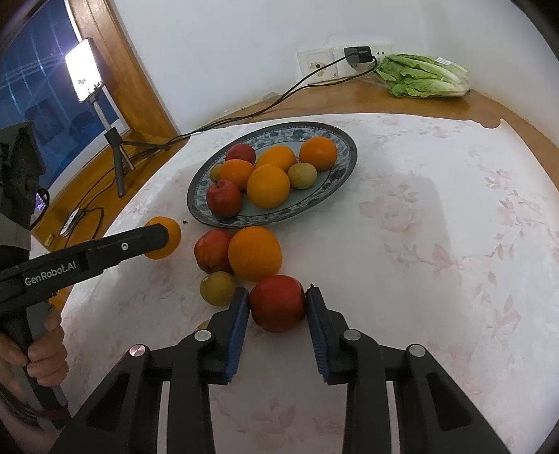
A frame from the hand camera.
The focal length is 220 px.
1. How long would a straight line from the point at (230, 228) to the point at (245, 228) be, in inches? Answer in JSON.
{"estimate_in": 1.1}
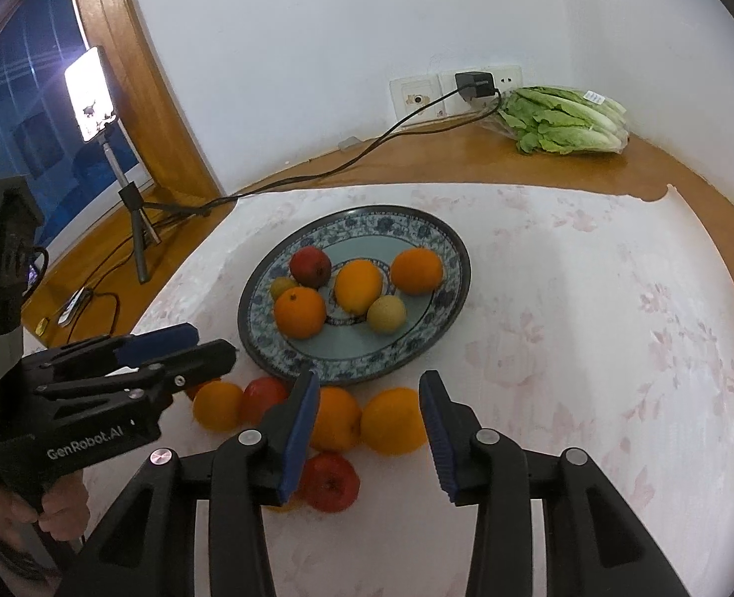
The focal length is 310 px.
2. How long would a straight line from the point at (291, 199) to the point at (198, 70) be, in inches? Answer in JSON.
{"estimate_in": 10.9}
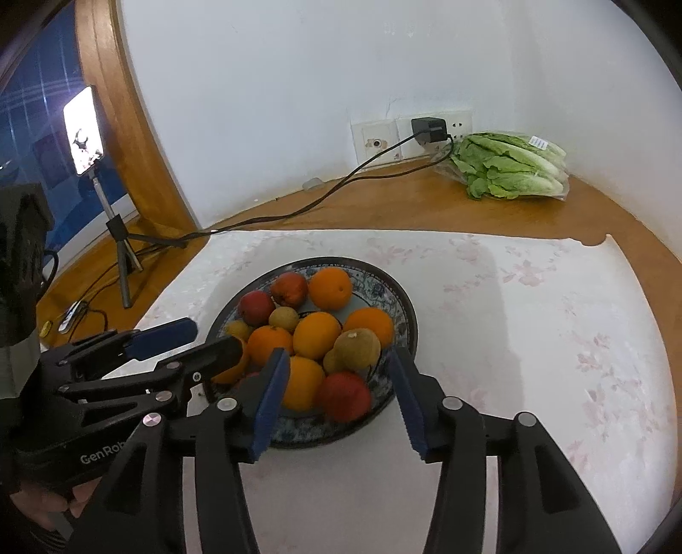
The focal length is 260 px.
3. How long would a straight line from the point at (184, 435) to the point at (319, 189) be, in inches? Answer in JSON.
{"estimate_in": 17.3}
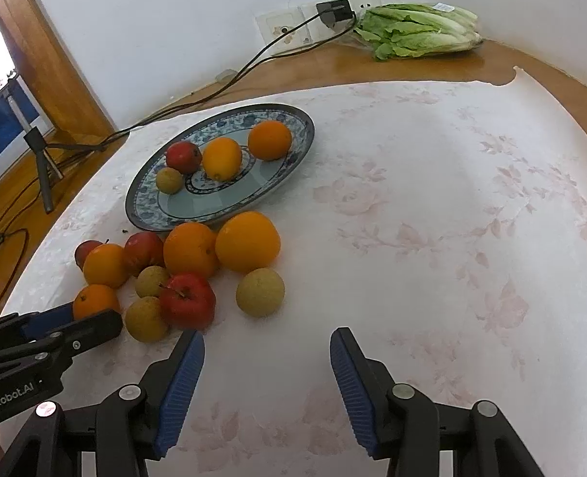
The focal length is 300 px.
4. How long would a straight line from the point at (215, 201) to the point at (508, 130) be, in inches? Answer in JSON.
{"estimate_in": 9.9}
